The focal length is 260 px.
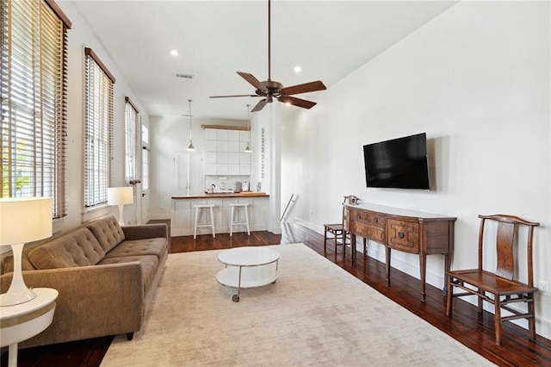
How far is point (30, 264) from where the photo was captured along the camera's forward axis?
1.98 m

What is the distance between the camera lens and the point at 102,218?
142 inches

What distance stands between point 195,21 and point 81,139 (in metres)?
1.99

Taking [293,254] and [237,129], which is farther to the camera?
[237,129]

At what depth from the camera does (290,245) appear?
16.7 ft

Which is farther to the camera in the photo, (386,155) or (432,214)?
(386,155)

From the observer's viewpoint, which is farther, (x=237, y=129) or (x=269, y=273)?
(x=237, y=129)

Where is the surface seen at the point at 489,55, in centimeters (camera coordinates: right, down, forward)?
(212, -127, 263)

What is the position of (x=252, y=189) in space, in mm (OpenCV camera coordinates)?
(-777, 191, 9016)

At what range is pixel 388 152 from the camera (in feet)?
12.3

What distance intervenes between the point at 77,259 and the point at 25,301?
2.32ft

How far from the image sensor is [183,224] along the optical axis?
19.6ft

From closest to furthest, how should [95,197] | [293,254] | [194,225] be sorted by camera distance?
[95,197] < [293,254] < [194,225]

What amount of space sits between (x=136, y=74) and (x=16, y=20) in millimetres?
3109

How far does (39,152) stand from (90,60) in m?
1.79

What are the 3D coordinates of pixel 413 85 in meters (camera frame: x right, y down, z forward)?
(1.84, -1.30, 3.53)

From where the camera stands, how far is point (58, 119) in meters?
2.62

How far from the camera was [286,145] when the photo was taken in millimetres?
8094

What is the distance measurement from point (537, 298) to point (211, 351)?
2.75m

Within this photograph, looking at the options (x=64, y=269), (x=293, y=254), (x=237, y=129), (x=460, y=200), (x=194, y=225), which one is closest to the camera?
(x=64, y=269)

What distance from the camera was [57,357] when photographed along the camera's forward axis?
1920 mm

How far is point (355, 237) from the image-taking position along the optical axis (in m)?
4.18

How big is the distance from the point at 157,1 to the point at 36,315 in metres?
3.08
